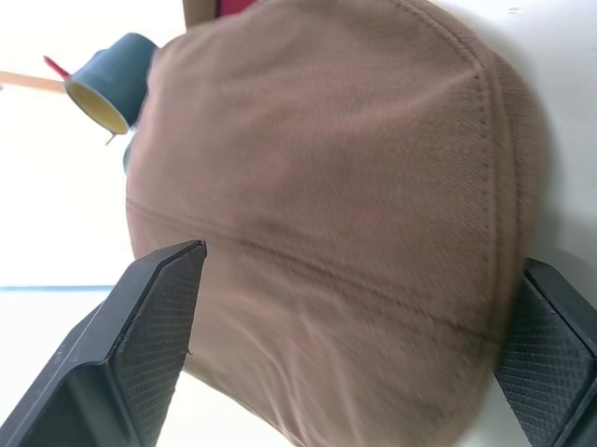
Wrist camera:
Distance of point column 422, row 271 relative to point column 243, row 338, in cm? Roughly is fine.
~8 centimeters.
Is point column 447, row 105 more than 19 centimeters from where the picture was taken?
Nope.
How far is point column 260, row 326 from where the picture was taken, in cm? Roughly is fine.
~13 centimeters.
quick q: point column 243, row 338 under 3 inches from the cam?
Nope.
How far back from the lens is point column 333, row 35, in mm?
~103 millimeters.
